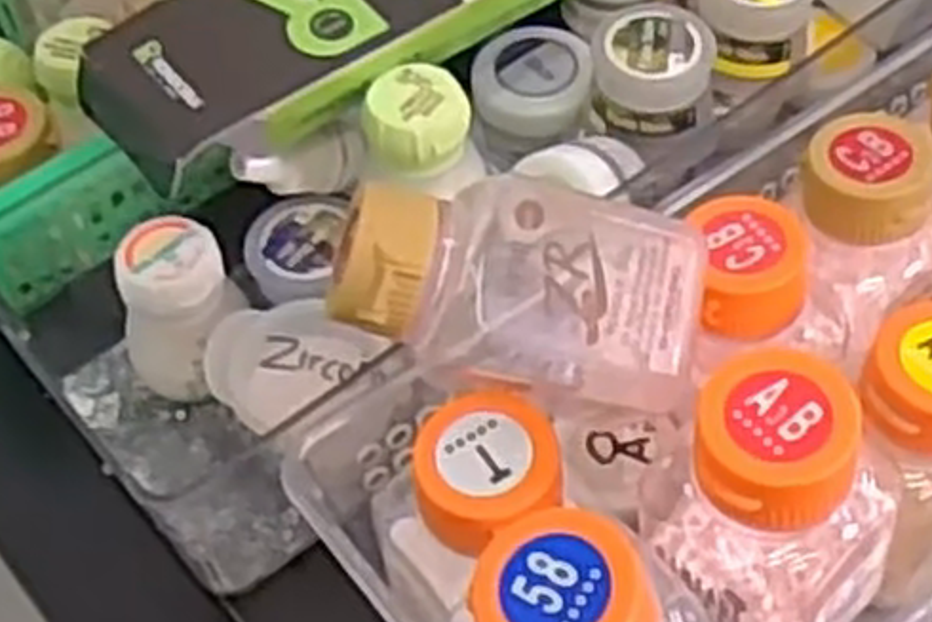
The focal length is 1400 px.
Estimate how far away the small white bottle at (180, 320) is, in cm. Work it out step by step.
Edges: (179, 215), (179, 402)
Physical size ≈ 4.7 cm
Size in pixels = 402 − 215 = 187 px
Depth = focal length × physical size / size in pixels = 1400 × 4.7 / 187 = 35.2 cm
